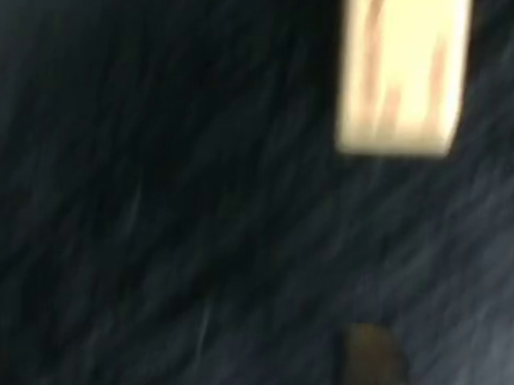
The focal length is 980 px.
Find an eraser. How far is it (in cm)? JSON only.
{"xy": [408, 43], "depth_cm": 18.9}
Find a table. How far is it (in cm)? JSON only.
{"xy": [17, 157], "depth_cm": 20.3}
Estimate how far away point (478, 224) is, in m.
0.200
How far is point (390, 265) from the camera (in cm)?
20.3
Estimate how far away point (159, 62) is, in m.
0.199
